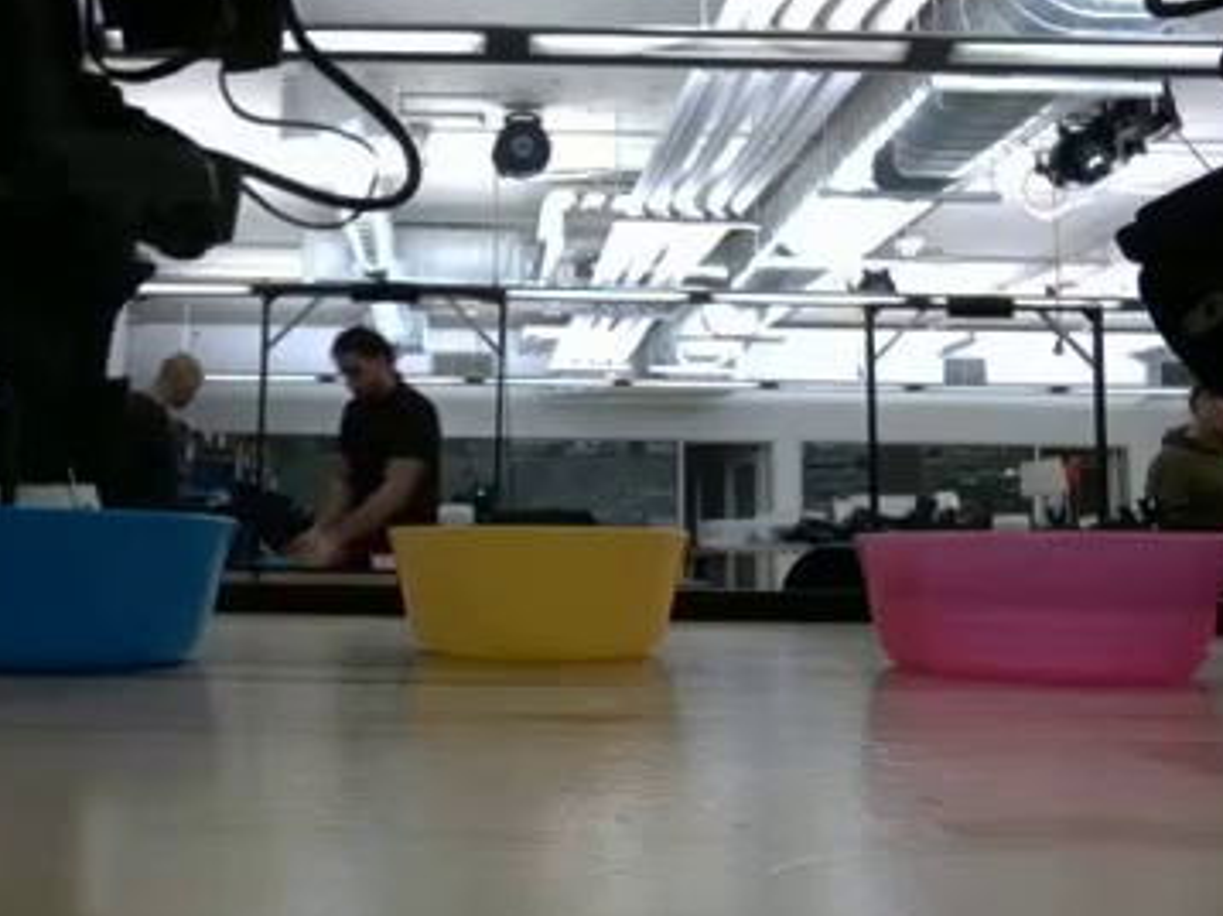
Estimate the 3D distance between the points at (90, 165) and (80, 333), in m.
0.09
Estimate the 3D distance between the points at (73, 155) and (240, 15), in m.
0.12
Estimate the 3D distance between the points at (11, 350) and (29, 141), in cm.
7.7
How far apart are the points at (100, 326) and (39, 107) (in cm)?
8.1
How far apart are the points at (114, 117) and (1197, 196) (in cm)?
36.8
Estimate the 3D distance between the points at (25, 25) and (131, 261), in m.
0.09
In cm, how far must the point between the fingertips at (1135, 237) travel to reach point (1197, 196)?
1.9
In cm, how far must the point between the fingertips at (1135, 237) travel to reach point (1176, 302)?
11.8
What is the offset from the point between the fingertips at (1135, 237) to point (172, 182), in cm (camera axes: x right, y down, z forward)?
-30.3, -2.1, 1.5
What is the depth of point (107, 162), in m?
0.35
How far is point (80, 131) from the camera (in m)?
0.34
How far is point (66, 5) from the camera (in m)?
0.42
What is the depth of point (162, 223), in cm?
46.5
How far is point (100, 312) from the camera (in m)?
0.42
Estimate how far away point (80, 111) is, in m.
0.41
